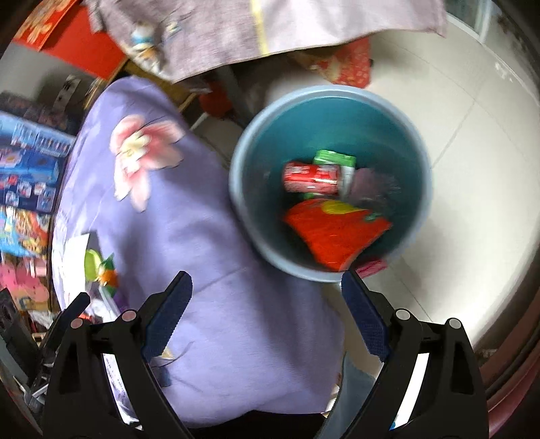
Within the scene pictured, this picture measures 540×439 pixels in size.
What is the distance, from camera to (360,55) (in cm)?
43.7

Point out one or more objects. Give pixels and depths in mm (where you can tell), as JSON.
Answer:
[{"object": "tiled floor", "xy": [472, 134]}, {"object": "green carton", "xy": [334, 159], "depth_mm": 338}, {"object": "teal bin", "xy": [242, 188], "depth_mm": 247}, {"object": "big red bag", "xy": [338, 233], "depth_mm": 201}, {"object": "red can", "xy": [310, 177], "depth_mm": 310}]

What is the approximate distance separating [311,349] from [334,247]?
104mm

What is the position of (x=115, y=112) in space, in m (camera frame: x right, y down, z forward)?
(-0.271, -0.186, 0.261)

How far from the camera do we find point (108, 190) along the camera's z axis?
277 mm

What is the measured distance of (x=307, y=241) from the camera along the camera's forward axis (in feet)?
0.731

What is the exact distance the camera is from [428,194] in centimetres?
16.4

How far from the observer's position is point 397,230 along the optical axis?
0.643ft

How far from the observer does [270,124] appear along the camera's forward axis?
254 mm

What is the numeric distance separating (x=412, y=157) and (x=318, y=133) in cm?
15.2

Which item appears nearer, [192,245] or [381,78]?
[192,245]

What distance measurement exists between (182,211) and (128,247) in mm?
119

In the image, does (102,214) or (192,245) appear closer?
(192,245)

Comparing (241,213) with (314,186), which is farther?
(314,186)

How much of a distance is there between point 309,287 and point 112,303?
26.7 centimetres

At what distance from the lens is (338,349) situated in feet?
0.683

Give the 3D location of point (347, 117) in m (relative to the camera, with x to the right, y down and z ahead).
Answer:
(0.109, -0.137, 0.244)

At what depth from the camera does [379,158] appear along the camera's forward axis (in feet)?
0.894
